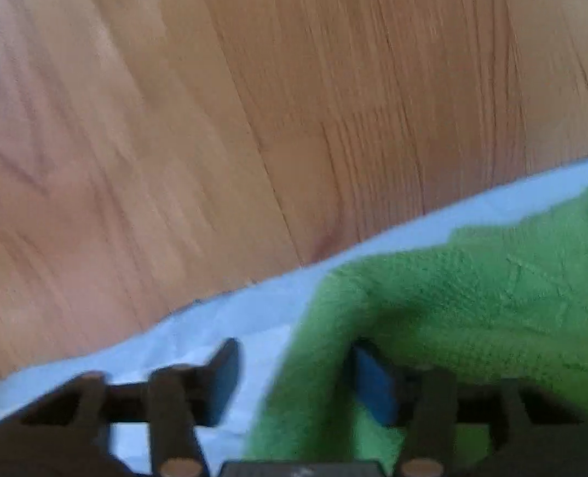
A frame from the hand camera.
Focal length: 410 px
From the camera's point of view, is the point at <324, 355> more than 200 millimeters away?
no

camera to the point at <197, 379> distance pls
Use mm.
95 millimeters

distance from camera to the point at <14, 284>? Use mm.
226 millimeters

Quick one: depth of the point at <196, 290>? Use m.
0.251 meters

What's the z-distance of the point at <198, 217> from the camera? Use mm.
234 millimeters

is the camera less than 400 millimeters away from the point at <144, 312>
yes

